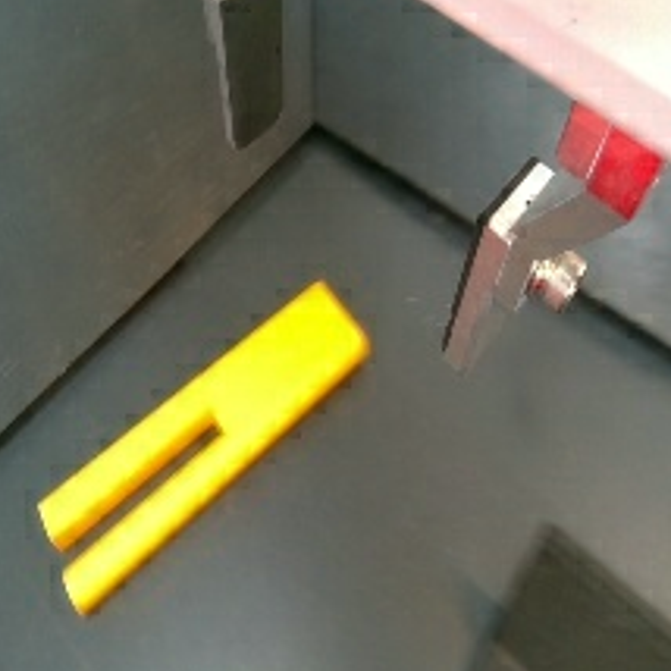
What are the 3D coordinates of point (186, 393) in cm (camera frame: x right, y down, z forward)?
(-6.9, 2.0, 22.5)

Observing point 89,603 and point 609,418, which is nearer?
point 89,603

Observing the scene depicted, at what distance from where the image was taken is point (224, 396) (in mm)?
225

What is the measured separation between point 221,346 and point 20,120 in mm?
125

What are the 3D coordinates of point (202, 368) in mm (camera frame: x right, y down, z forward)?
(-68, 13, 250)

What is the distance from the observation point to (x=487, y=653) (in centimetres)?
18.9

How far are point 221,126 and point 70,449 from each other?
0.158 m

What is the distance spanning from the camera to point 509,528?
21.8cm

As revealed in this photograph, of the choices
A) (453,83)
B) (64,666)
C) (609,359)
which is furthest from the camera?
(453,83)

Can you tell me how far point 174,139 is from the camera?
0.270 meters

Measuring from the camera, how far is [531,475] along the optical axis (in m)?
0.230

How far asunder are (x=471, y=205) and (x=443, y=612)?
0.172 meters

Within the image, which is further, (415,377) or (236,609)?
(415,377)

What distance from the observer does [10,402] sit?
222mm

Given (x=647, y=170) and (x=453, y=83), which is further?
(x=453, y=83)

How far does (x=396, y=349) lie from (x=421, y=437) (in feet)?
0.130

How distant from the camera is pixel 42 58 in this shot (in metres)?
0.229

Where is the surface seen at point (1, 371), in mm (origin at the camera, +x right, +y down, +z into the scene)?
(-155, 13, 220)

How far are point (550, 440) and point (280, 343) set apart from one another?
134 mm

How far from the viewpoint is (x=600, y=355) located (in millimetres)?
262

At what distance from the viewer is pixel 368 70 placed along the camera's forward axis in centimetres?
31.6

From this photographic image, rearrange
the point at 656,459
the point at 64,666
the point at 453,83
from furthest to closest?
the point at 453,83 > the point at 656,459 > the point at 64,666

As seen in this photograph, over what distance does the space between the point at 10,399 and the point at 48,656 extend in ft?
0.291
